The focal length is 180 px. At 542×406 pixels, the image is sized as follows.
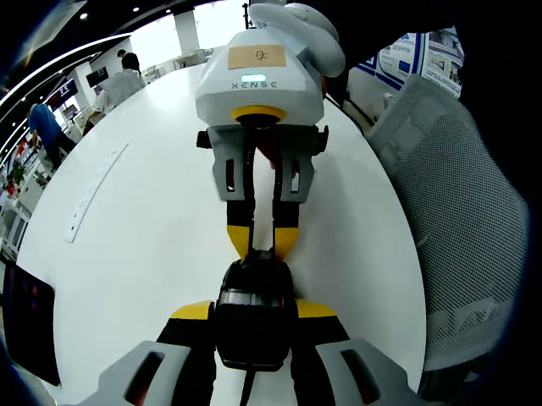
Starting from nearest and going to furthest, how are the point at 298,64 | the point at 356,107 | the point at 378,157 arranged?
1. the point at 298,64
2. the point at 378,157
3. the point at 356,107

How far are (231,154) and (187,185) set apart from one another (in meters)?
0.143

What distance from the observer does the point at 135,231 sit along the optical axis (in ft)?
0.698

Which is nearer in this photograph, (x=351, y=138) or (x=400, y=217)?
(x=400, y=217)

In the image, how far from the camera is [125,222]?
22.3cm

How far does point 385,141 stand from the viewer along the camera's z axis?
10.88 inches

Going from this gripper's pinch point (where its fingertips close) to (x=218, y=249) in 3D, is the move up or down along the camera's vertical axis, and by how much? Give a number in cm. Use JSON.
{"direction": "up", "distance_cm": 2.1}

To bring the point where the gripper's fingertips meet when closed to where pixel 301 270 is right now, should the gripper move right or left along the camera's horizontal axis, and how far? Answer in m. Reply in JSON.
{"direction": "right", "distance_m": 0.038}

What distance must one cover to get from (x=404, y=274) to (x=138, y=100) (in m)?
1.217

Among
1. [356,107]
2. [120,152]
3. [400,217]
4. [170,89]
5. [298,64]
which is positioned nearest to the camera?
[298,64]

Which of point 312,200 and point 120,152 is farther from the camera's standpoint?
point 120,152

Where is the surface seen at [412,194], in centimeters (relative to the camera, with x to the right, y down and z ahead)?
(25.6, -3.7, 22.7)

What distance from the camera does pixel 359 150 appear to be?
29.1 centimetres

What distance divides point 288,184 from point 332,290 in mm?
116

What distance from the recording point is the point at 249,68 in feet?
0.200

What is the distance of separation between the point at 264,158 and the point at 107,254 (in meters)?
0.287

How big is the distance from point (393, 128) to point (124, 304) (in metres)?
0.518

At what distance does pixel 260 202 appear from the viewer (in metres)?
0.229

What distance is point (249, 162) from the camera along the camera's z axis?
150 mm

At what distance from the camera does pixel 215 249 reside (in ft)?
0.642

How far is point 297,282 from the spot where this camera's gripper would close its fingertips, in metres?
0.067

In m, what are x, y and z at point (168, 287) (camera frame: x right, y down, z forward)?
(-0.103, 0.078, 0.172)

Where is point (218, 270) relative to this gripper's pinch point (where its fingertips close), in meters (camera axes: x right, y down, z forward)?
(-0.049, -0.002, 0.067)

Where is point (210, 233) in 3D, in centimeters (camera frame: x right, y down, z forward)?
(-5.9, 2.0, 20.7)

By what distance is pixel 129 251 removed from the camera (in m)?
0.195

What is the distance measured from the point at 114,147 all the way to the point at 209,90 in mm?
527

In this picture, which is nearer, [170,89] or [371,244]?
[371,244]
